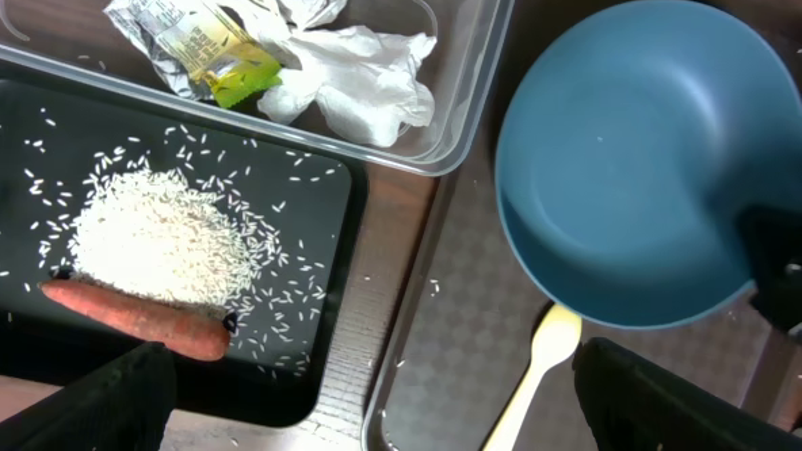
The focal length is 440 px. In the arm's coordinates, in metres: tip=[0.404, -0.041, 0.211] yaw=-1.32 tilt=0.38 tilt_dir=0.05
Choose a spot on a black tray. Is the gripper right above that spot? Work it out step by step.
Black tray: pixel (3, 236)
Going straight down, the gripper lands at: (345, 230)
Offset right in the picture ≈ -0.233 m
Offset up in the picture ≈ -0.005 m
Picture right, in the arm's axes = (cos(yaw), sin(yaw)) = (cos(-1.32), sin(-1.32)) = (0.248, -0.969)
Picture up, in the arm's axes = (-sin(yaw), cos(yaw)) = (0.969, 0.248)
Move = offset right × picture right + offset up × picture up = -0.233 × (0.248, -0.969) + (-0.005) × (0.969, 0.248) = (-0.063, 0.225) m
Goal = tip + move = (0.404, -0.041) + (-0.063, 0.225) = (0.341, 0.184) m
Length of the move = √((-0.063)² + 0.225²) = 0.234 m
Lined up (within 0.02 m)? 0.234 ≥ 0.02, so no
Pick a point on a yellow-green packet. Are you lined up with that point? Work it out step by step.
Yellow-green packet: pixel (207, 50)
Going straight down, the gripper lands at: (345, 230)
Offset right in the picture ≈ -0.089 m
Offset up in the picture ≈ 0.117 m
Picture right, in the arm's axes = (cos(yaw), sin(yaw)) = (cos(-1.32), sin(-1.32)) = (0.248, -0.969)
Picture up, in the arm's axes = (-sin(yaw), cos(yaw)) = (0.969, 0.248)
Move = offset right × picture right + offset up × picture up = -0.089 × (0.248, -0.969) + 0.117 × (0.969, 0.248) = (0.091, 0.115) m
Goal = tip + move = (0.404, -0.041) + (0.091, 0.115) = (0.495, 0.074) m
Length of the move = √(0.091² + 0.115²) = 0.147 m
Lined up (within 0.02 m)? 0.147 ≥ 0.02, so no
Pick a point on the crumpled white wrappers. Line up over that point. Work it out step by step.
Crumpled white wrappers: pixel (348, 77)
Going straight down, the gripper lands at: (345, 230)
Offset right in the picture ≈ 0.001 m
Offset up in the picture ≈ 0.097 m
Picture right, in the arm's axes = (cos(yaw), sin(yaw)) = (cos(-1.32), sin(-1.32)) = (0.248, -0.969)
Picture up, in the arm's axes = (-sin(yaw), cos(yaw)) = (0.969, 0.248)
Move = offset right × picture right + offset up × picture up = 0.001 × (0.248, -0.969) + 0.097 × (0.969, 0.248) = (0.094, 0.023) m
Goal = tip + move = (0.404, -0.041) + (0.094, 0.023) = (0.498, -0.018) m
Length of the move = √(0.094² + 0.023²) = 0.097 m
Lined up already (within 0.02 m)? 0.097 ≥ 0.02, so no
